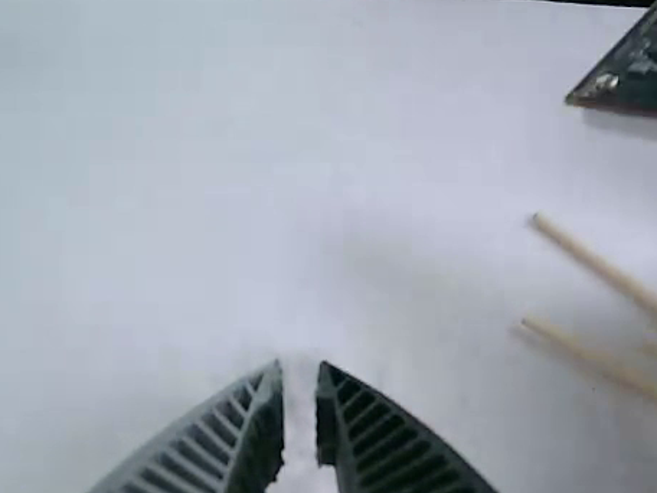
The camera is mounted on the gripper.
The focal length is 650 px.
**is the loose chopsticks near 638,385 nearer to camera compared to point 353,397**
No.

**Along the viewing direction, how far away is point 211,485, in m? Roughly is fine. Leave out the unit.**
0.10

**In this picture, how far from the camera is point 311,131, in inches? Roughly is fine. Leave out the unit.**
13

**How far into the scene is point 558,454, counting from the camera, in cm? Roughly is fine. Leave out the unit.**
21

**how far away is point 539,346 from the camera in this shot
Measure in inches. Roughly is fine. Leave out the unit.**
9

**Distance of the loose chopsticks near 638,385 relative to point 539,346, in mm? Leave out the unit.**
34

